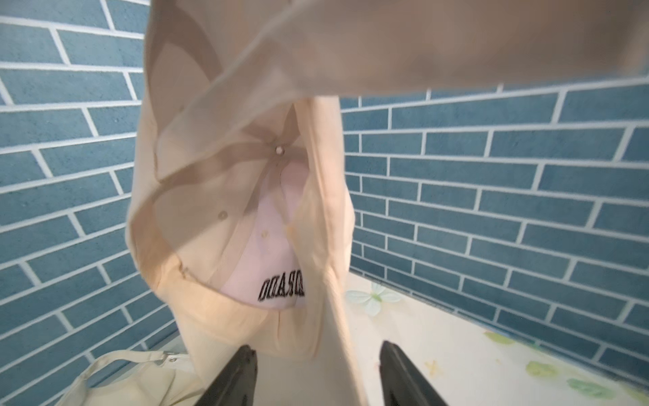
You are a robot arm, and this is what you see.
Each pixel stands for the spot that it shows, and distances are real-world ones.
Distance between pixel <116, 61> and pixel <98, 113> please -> 76 millimeters
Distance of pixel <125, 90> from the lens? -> 341 millimeters
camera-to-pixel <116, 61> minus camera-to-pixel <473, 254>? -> -80 millimeters
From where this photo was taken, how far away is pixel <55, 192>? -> 306 millimeters
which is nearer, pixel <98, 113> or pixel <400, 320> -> pixel <98, 113>
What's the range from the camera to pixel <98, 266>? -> 355 millimeters
